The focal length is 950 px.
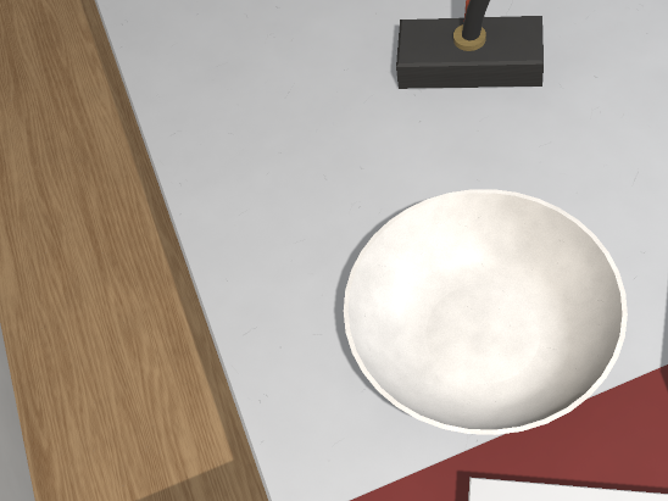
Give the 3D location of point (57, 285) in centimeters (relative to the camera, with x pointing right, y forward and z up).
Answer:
(-41.6, 143.7, -5.3)

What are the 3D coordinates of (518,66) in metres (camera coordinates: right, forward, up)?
(0.138, 0.709, 0.138)

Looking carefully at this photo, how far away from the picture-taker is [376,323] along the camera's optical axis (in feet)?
2.00

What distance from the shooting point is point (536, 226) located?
62.4cm

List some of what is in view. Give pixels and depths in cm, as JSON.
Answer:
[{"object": "bowl", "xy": [485, 311], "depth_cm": 62.4}]

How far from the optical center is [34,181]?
1.56m

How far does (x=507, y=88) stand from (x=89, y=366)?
2.752ft

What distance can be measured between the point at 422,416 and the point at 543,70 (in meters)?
0.30

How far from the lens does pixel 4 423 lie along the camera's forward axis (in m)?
1.25

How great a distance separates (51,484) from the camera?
1.26m

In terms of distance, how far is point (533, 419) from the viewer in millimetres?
549

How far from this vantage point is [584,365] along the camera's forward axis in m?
0.58

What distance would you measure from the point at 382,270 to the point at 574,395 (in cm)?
14.7

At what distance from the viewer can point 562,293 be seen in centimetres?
61.5
